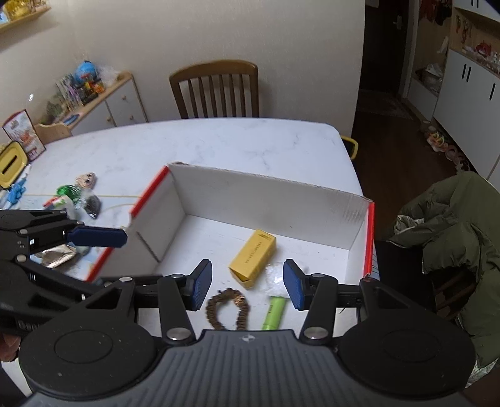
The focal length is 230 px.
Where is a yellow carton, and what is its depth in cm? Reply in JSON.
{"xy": [253, 257], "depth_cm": 29.2}
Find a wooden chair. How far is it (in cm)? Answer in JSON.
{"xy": [224, 69], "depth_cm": 97.4}
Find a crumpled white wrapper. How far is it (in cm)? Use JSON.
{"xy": [275, 279], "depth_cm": 28.7}
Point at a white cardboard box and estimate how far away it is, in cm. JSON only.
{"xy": [269, 194], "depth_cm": 29.4}
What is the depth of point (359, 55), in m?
0.90
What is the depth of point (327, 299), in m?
0.07
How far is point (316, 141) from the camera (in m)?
0.50
